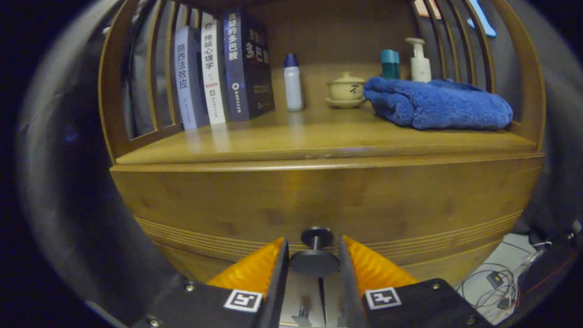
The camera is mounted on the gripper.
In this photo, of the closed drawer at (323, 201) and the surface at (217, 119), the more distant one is the surface at (217, 119).
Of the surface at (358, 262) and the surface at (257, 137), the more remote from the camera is the surface at (257, 137).
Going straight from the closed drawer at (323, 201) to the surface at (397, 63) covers 36.9 centimetres.
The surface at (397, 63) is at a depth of 31.7 centimetres.
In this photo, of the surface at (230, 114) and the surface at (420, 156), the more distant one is the surface at (230, 114).
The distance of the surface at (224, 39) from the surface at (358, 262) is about 41.4 centimetres.
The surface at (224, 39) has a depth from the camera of 28.7 centimetres.
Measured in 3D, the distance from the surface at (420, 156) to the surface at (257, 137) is 15.2 centimetres.
